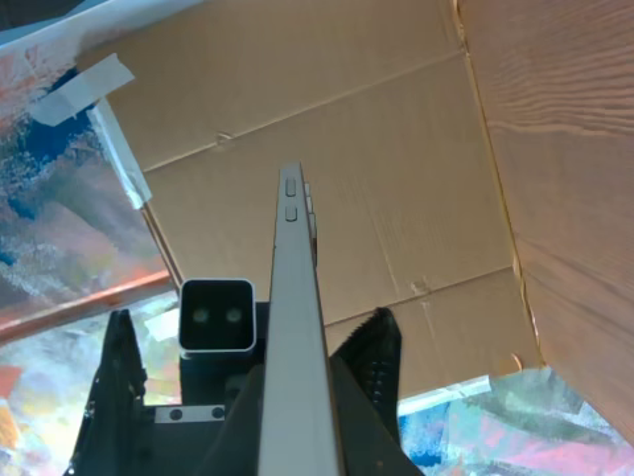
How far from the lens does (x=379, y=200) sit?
0.759 m

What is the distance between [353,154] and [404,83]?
137mm

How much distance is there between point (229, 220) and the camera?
2.467ft

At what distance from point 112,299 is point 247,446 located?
81.8 cm

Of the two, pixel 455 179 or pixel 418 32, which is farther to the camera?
pixel 455 179

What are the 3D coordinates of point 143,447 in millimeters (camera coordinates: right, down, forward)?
(-76, 92, 181)

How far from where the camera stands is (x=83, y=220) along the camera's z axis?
0.742 meters

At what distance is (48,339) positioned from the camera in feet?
2.636

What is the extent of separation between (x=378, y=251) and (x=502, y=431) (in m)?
0.460

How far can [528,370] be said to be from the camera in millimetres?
855

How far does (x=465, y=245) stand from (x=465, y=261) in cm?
3.0

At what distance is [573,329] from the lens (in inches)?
26.20

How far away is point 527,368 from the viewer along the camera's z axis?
2.789ft

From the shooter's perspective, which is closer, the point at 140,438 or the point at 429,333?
the point at 140,438

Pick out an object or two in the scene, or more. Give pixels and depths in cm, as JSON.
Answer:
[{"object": "thin grey phone", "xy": [295, 277], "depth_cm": 9.9}]

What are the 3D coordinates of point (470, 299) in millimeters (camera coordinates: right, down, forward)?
(282, 113, 815)

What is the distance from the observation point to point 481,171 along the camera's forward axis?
0.750 metres

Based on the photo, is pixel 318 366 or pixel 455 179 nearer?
pixel 318 366
